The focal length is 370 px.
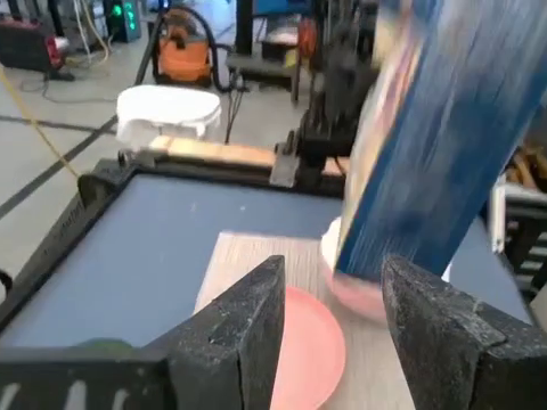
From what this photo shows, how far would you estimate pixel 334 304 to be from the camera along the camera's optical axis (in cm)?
54.1

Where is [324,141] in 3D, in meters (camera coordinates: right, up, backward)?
(0.102, 0.126, -0.730)

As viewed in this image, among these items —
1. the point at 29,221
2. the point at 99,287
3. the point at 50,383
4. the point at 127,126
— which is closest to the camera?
the point at 50,383

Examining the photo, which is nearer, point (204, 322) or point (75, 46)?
point (204, 322)

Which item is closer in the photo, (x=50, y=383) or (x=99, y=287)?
(x=50, y=383)

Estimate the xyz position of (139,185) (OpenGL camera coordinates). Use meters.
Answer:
(-0.267, 0.040, -0.769)

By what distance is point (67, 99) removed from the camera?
3.03m

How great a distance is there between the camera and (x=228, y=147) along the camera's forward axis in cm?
89.2

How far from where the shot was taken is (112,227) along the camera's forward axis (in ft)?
2.17

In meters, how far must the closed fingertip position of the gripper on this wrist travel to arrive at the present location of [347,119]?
0.42

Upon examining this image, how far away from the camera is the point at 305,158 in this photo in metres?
0.78

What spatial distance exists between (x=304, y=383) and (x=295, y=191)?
41.0cm

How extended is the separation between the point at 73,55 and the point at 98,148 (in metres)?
1.70

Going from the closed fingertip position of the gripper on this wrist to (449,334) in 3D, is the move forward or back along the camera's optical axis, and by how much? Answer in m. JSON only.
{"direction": "back", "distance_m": 0.041}

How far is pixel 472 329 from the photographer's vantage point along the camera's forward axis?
0.06 metres

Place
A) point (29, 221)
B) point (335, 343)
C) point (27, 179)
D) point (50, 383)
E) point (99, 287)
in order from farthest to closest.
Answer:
point (27, 179) → point (29, 221) → point (99, 287) → point (335, 343) → point (50, 383)

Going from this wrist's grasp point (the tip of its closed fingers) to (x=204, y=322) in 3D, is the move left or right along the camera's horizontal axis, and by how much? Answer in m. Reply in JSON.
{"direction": "left", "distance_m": 0.032}

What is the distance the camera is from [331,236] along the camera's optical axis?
539 millimetres

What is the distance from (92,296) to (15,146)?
2.40 meters

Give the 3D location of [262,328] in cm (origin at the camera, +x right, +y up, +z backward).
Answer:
(-0.2, -2.5, -7.3)

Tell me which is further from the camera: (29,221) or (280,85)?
(29,221)

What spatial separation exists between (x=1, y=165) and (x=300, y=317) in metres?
2.42

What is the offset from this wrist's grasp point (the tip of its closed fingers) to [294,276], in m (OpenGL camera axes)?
(0.014, -0.093, -0.476)

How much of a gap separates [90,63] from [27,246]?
2.52 meters

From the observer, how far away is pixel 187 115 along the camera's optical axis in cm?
159.5

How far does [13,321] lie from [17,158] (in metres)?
2.23

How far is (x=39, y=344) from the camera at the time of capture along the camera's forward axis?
47.7 centimetres
